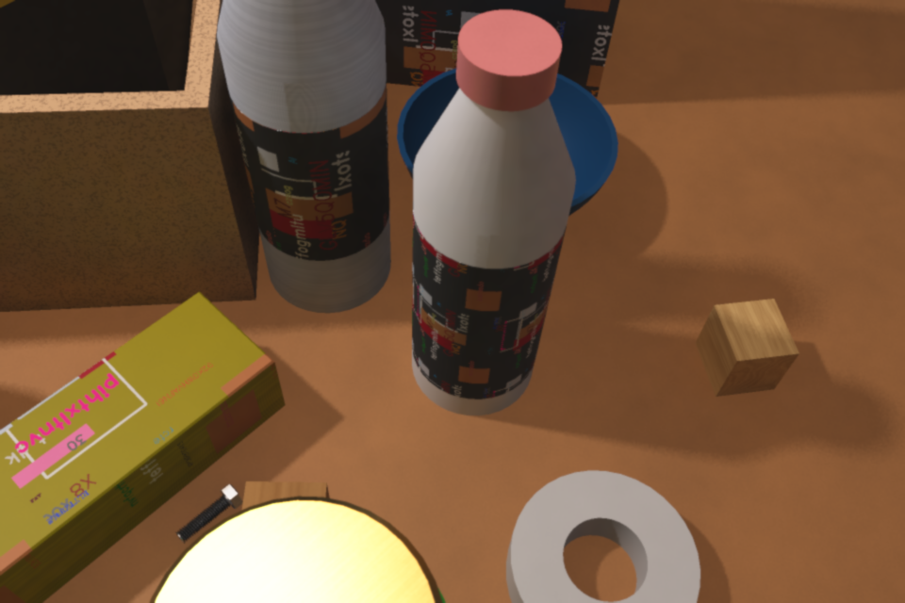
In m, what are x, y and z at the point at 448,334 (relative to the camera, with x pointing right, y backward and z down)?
(-0.002, -0.327, 0.012)

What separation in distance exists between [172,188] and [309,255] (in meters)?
0.063

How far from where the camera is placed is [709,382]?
0.390 meters

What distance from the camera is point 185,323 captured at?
1.151ft

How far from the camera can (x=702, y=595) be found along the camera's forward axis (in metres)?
0.333

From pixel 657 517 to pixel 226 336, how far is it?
0.610ft

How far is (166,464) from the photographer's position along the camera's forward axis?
12.90 inches

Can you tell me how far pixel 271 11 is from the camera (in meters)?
0.277

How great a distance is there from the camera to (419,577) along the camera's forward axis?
7.45 inches

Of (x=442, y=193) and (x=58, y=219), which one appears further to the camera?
(x=58, y=219)

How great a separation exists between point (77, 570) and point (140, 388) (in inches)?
2.85

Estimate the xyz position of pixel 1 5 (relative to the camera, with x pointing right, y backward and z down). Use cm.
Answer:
(-17.8, -33.7, -11.7)

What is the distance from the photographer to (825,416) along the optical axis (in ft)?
1.252

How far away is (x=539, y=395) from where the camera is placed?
382 mm

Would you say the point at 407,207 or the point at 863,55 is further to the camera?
the point at 863,55

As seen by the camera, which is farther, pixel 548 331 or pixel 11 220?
pixel 548 331

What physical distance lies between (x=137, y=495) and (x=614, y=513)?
183 mm
